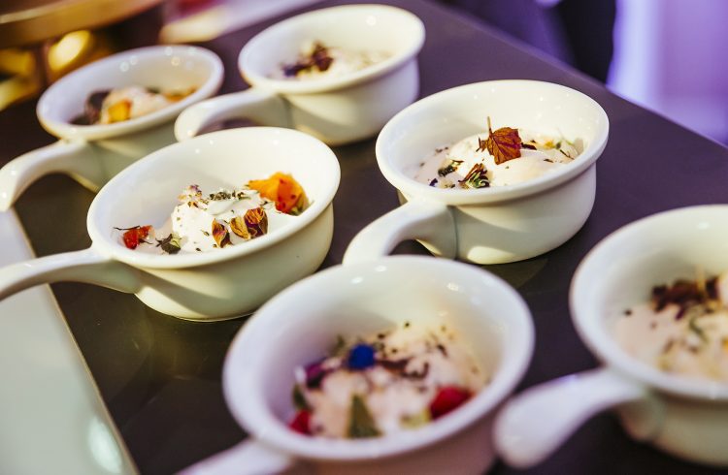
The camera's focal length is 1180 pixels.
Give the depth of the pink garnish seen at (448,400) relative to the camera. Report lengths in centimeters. 38.7 cm
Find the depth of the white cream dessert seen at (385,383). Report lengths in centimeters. 40.1 cm
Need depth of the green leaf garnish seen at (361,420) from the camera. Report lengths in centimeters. 38.9 cm
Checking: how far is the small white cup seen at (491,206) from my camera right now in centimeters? 46.2 cm
